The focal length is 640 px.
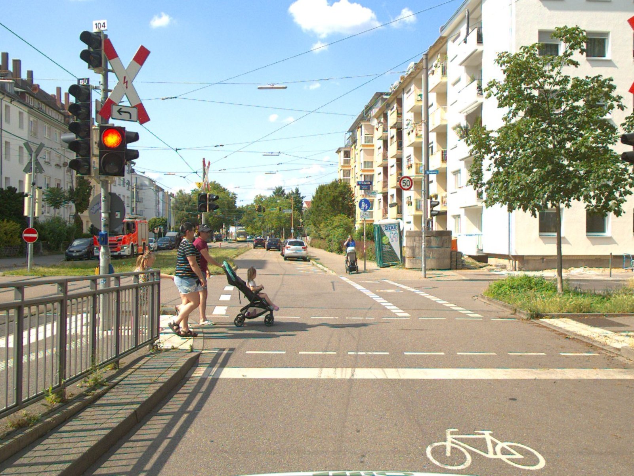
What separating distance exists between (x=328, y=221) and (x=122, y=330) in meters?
69.0

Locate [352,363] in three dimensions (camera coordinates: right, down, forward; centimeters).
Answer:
(43, 144, 768)

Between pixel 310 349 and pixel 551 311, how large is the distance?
242 inches

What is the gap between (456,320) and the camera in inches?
467

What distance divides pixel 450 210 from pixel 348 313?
1208 inches

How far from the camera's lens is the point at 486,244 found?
35.3m

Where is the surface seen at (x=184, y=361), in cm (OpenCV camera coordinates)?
(-149, 132, 725)

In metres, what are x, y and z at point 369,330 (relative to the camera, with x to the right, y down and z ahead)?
(0.84, 1.43, 10.34)

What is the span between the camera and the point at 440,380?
6.66m

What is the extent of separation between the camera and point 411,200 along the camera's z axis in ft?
171

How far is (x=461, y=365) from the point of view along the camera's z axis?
7582mm

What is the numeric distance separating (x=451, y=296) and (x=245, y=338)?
28.4ft

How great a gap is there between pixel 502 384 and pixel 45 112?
7540 centimetres

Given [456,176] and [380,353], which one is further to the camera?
[456,176]

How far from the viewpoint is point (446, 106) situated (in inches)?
1698

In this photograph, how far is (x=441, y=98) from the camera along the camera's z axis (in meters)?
46.6

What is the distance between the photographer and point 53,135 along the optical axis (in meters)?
73.3

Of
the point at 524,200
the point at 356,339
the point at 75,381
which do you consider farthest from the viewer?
the point at 524,200

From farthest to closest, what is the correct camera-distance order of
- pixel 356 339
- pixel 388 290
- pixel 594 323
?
pixel 388 290
pixel 594 323
pixel 356 339

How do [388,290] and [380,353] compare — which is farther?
[388,290]

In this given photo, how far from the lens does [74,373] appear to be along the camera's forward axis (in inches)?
219

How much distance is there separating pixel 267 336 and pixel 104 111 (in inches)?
166
